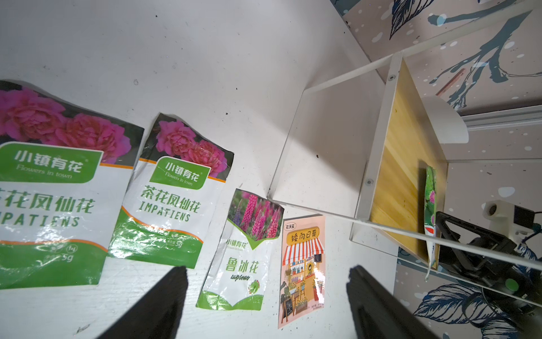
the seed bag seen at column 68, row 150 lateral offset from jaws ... left 17.6cm
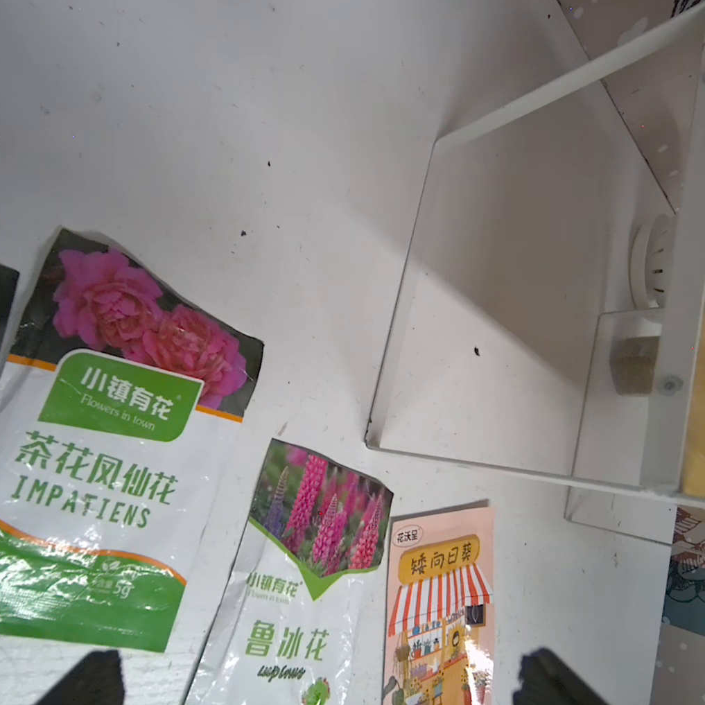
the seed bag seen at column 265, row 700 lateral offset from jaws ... left 2.9cm
